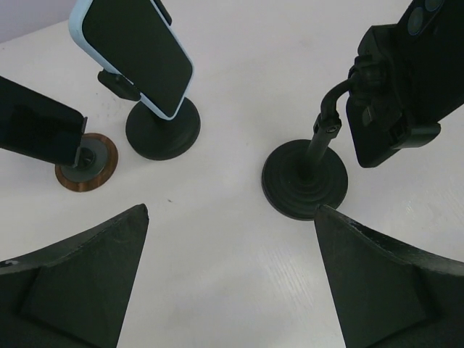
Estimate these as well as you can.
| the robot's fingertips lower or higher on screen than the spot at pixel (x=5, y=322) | higher |
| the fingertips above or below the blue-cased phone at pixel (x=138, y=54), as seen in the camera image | below |
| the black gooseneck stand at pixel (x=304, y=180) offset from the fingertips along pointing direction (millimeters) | 150 |
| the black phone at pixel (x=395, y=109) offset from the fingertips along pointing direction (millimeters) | 72 |
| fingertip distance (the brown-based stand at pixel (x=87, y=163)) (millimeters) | 333 |
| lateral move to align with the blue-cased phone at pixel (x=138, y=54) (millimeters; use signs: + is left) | 83 |
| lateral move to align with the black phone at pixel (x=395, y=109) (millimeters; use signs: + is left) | -108 |
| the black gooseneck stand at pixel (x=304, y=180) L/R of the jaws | right |
